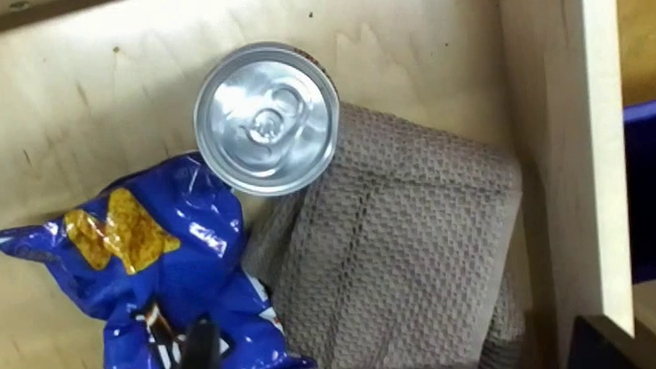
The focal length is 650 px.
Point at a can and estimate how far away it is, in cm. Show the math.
Location: (265, 114)
Endpoints: (266, 43), (266, 196)
Span in pixels = 196 − 43 = 153 px
Actual span ≈ 5.5 cm
Distance from the camera = focal length × actual span ÷ span in pixels = 650 × 5.5 ÷ 153 = 23.4 cm
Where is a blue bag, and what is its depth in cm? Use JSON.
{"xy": [139, 253], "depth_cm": 30.7}
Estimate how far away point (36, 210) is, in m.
0.36
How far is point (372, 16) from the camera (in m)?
0.32
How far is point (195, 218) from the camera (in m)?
0.31
